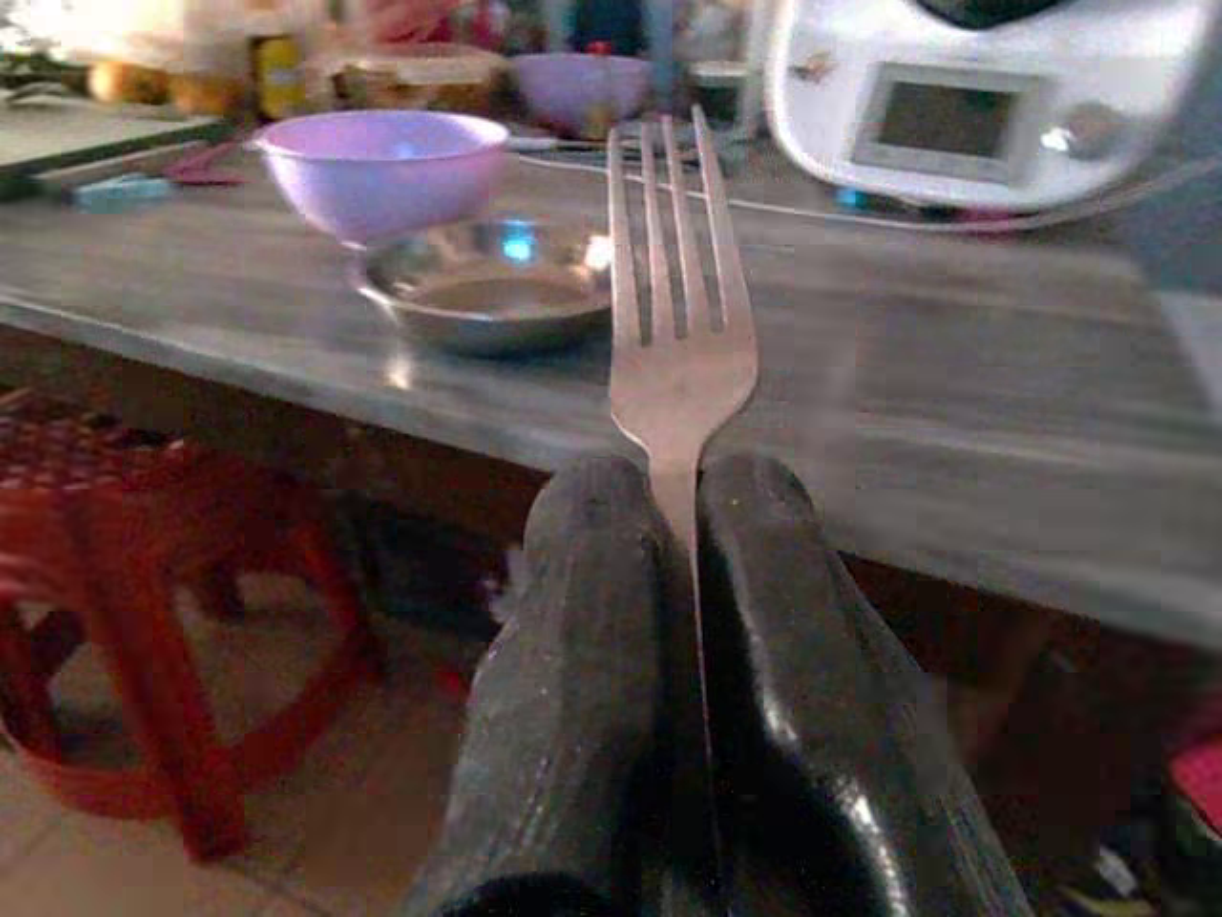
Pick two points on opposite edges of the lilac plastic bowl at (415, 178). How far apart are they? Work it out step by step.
Actual span ≈ 12.1 cm
Edge pixels: (275, 178), (497, 178)
Span in pixels = 497 − 275 = 222 px
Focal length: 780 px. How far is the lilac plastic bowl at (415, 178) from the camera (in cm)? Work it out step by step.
Depth = focal length × actual span ÷ span in pixels = 780 × 12.1 ÷ 222 = 42.5 cm
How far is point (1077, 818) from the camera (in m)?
0.302
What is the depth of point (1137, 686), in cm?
25.7
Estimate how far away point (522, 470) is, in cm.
30.9
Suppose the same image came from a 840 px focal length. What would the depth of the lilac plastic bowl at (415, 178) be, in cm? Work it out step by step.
Depth = focal length × actual span ÷ span in pixels = 840 × 12.1 ÷ 222 = 45.8 cm
